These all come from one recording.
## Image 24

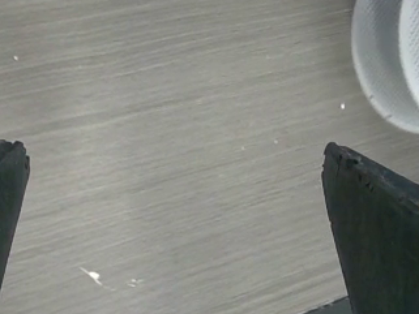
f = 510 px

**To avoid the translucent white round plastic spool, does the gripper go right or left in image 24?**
left

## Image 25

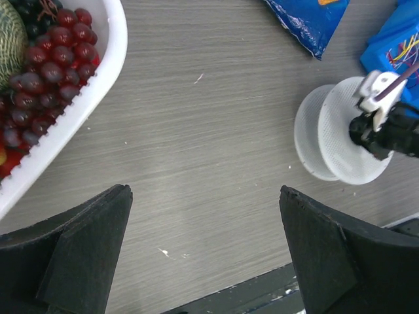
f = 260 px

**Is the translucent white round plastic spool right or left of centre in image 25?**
right

